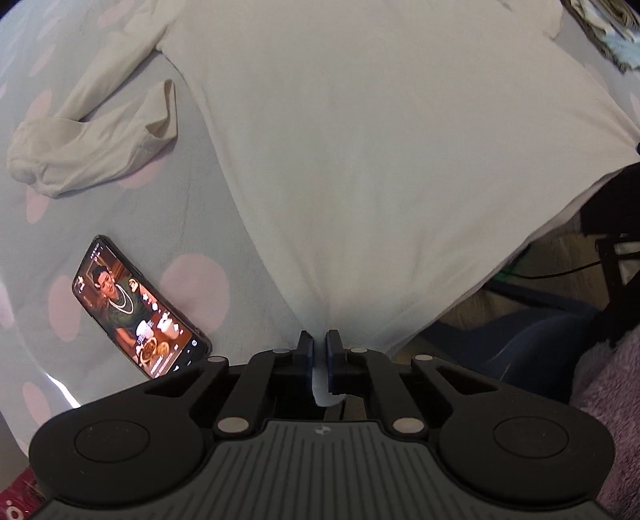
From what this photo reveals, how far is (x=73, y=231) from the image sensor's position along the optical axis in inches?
9.50

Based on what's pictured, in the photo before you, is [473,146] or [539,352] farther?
[539,352]

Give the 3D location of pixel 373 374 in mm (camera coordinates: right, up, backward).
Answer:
(16, -33, -87)

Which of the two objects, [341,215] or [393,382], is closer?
[393,382]

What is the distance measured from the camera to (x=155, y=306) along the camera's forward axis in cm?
23.7

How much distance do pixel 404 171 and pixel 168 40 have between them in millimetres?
314

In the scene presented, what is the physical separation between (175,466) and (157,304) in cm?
22.8

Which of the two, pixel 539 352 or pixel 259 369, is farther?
pixel 539 352

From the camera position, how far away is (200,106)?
0.241m

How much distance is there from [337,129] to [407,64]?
0.111m

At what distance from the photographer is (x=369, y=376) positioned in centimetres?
8.9

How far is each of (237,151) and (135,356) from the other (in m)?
0.216

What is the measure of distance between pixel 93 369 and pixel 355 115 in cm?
37.3

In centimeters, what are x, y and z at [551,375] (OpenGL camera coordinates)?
(27.2, -13.0, -26.0)

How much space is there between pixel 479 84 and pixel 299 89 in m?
0.188

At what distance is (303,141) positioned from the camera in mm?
240

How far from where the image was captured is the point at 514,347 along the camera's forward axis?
10.72 inches

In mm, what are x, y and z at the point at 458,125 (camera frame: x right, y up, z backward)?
(126, 131, -233)

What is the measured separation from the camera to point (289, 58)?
0.789ft

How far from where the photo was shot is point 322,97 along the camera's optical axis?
0.791 feet

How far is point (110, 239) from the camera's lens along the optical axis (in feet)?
0.793
